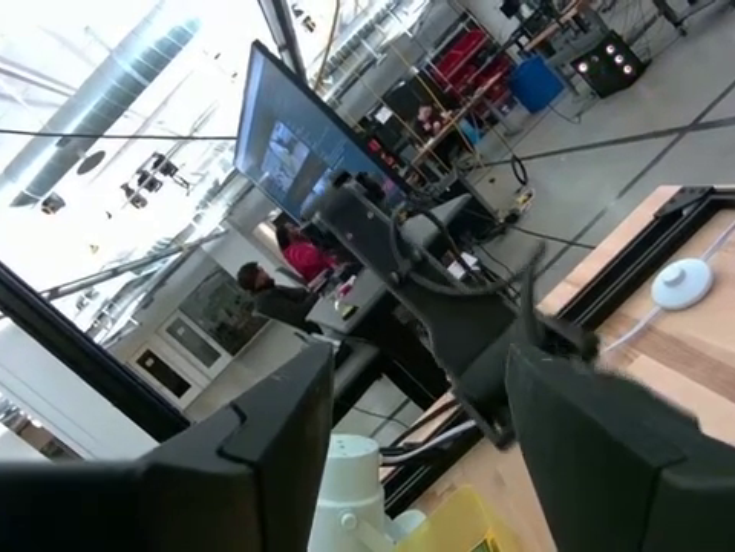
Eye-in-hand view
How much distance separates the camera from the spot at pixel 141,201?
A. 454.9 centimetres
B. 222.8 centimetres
A
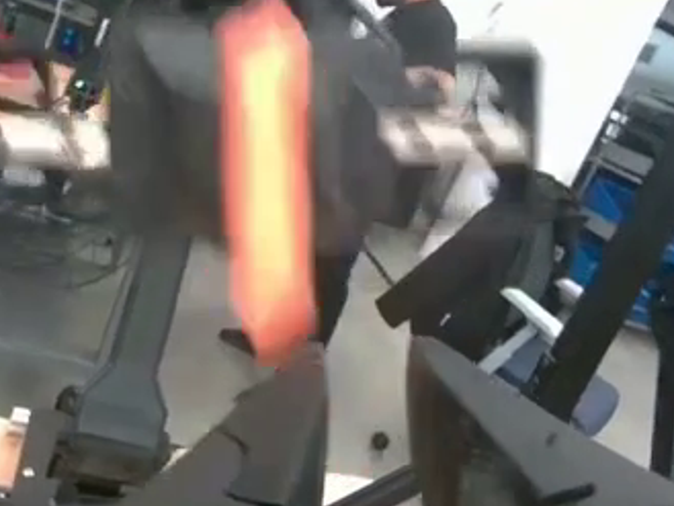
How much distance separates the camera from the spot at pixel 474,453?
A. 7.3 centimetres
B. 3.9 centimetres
A
